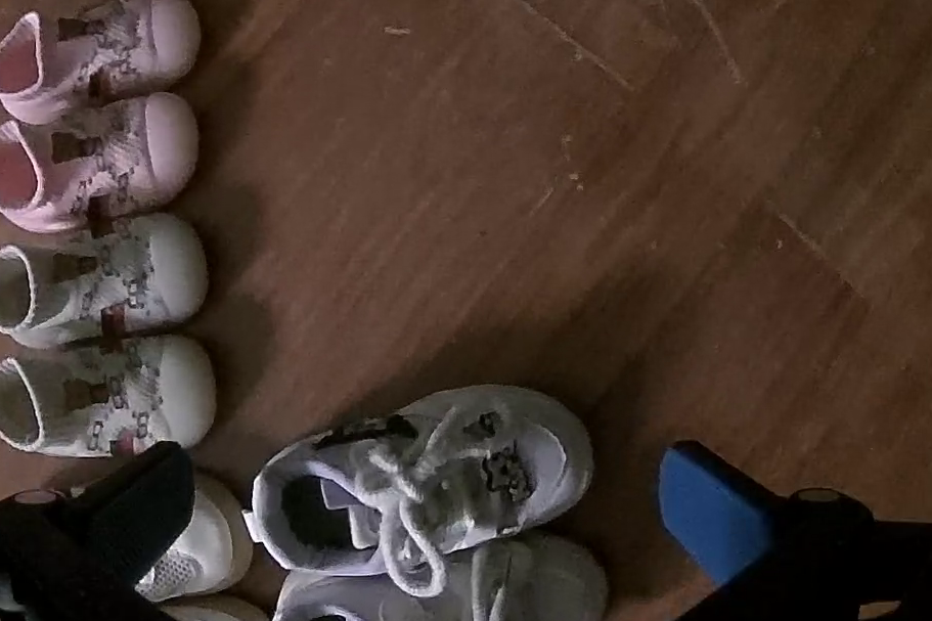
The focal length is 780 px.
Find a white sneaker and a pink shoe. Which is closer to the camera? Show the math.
White sneaker: at (437, 478), depth ≈ 33.9 cm
Pink shoe: at (125, 48), depth ≈ 41.4 cm
Comparison: 33.9 < 41.4
Closer to the camera: white sneaker
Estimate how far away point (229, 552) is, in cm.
39.3
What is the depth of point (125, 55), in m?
0.415
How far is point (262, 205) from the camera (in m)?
0.437
